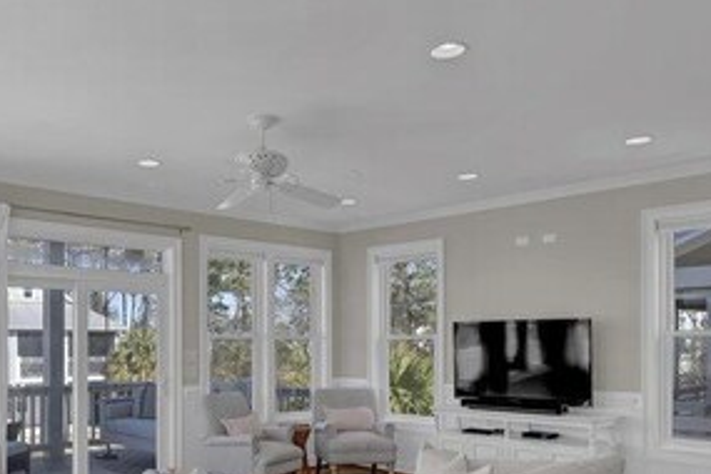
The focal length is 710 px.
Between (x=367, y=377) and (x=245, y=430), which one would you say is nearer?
(x=245, y=430)

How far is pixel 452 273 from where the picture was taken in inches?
278

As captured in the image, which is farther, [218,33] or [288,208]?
[288,208]

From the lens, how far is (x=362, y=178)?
19.1ft

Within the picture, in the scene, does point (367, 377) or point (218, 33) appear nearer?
point (218, 33)

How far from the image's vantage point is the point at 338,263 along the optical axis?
26.3 feet

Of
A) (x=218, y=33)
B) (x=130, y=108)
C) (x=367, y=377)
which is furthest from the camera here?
(x=367, y=377)

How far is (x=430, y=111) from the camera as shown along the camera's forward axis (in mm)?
4255

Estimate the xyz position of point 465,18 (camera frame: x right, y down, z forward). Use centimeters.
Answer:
(41, -85, 313)

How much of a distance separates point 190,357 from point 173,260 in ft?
2.96

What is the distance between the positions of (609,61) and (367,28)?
1215 millimetres

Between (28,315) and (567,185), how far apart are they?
4.50m

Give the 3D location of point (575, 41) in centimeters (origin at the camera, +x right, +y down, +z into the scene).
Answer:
(90, -81, 342)

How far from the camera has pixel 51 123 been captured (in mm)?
4131

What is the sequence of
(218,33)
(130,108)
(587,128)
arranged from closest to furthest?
(218,33), (130,108), (587,128)

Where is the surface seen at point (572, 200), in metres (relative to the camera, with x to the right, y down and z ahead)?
(1.73, -0.25, 6.36)

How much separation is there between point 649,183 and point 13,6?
188 inches

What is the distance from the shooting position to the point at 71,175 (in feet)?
17.5

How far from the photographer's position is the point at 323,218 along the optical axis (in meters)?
7.43

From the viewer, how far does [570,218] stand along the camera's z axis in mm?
6360

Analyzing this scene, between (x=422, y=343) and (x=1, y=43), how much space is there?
5188 mm

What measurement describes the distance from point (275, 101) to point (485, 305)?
354 centimetres

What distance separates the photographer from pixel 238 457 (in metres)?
5.74
